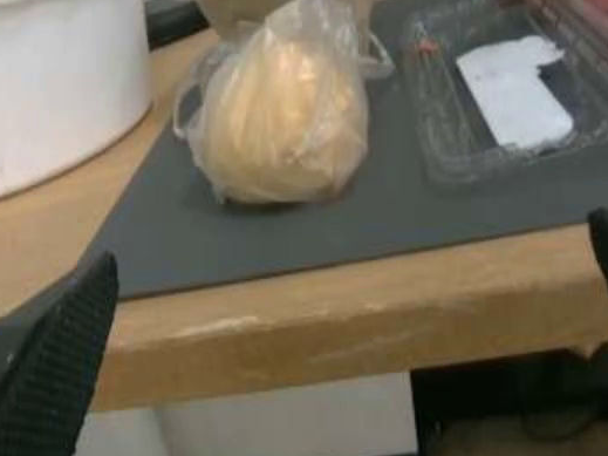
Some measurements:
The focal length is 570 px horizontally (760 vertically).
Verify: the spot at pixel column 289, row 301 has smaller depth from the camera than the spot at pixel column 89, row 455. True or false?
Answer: true
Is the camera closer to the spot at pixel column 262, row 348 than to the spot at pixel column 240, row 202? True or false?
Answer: true
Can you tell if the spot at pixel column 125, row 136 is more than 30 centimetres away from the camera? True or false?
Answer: true
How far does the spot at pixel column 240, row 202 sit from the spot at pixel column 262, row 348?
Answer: Roughly 8.5 centimetres.
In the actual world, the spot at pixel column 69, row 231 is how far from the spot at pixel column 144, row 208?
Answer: Roughly 4.3 centimetres.
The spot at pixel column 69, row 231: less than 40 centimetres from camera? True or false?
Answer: true
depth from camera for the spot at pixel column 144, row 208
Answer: Somewhere near 30.2 centimetres.
